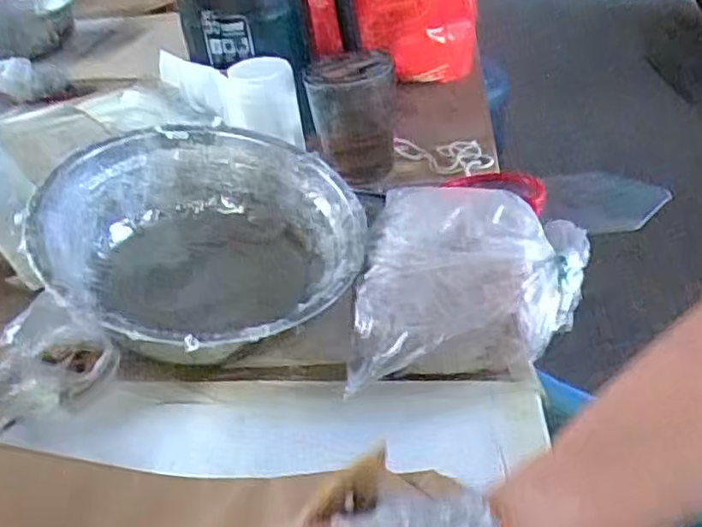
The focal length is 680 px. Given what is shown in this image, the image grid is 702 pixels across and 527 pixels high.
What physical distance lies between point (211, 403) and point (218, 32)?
407mm

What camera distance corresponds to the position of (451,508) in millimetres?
278

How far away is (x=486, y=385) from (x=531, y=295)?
0.066 m

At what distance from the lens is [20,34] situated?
3.737 ft

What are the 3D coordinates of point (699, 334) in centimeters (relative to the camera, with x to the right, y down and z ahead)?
(16.4, 3.4, 32.0)

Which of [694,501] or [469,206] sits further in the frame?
[469,206]

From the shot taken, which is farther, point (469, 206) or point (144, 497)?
point (469, 206)

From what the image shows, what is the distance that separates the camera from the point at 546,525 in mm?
280

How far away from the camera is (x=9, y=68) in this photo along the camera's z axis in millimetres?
910

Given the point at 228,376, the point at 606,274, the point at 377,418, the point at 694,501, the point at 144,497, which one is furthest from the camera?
the point at 606,274

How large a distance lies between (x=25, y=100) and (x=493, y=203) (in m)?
0.728

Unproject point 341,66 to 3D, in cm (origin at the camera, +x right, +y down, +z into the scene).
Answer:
(-0.9, -18.2, 62.8)

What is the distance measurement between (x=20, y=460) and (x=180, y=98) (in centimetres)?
43.4

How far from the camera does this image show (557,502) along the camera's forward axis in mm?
283

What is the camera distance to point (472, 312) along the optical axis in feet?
1.417

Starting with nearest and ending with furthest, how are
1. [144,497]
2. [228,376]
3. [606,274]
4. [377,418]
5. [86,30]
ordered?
1. [144,497]
2. [377,418]
3. [228,376]
4. [606,274]
5. [86,30]

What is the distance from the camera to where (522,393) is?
1.445 feet

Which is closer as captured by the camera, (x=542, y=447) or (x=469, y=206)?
(x=542, y=447)

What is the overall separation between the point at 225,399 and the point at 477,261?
19.6cm

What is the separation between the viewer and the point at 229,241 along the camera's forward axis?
1.869ft

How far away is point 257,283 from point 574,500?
32.5 centimetres

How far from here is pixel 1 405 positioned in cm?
45.9

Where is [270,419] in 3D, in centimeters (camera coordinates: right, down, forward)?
(-5.3, 10.4, 45.1)
